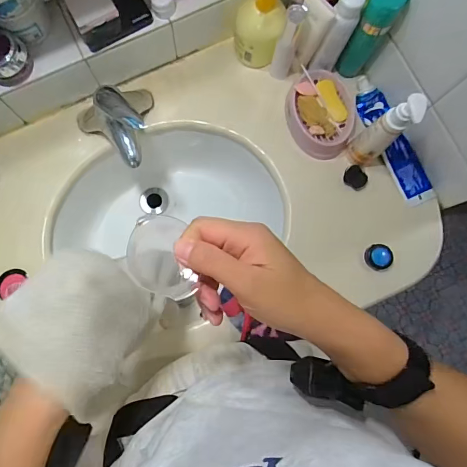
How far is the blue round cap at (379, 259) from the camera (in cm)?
62.0
